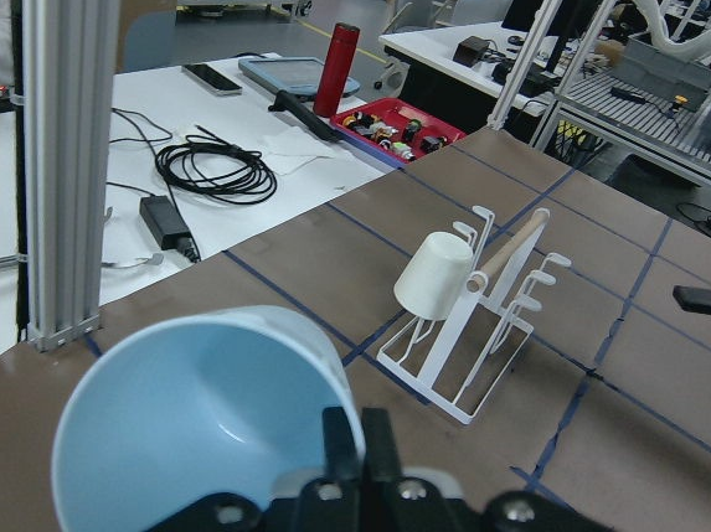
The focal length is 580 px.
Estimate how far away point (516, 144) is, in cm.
142.6
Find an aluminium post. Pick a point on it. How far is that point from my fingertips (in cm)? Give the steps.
Where the fingertips would meet: at (364, 443), depth ≈ 16.0 cm
Aluminium post: at (68, 137), depth ≈ 46.6 cm
Ahead = object depth − fingertip depth = 46.6 − 16.0 = 30.6 cm
Right of the fingertips ≈ -21.5 cm
Down from the fingertips ≈ -13.8 cm
Total distance = √(ahead² + right² + down²) = √(30.6² + (-21.5)² + (-13.8)²) = 39.9 cm
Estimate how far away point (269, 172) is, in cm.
114.7
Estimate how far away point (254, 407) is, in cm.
21.5
